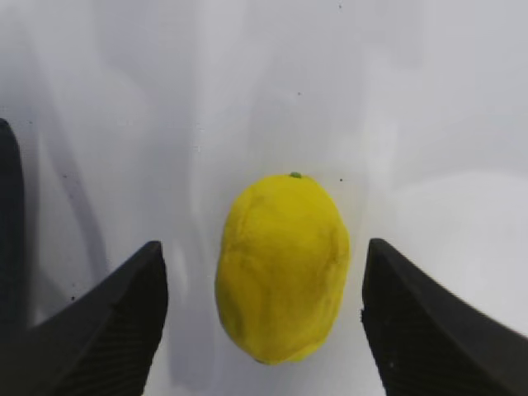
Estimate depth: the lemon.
0.129 m

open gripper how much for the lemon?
0.045 m

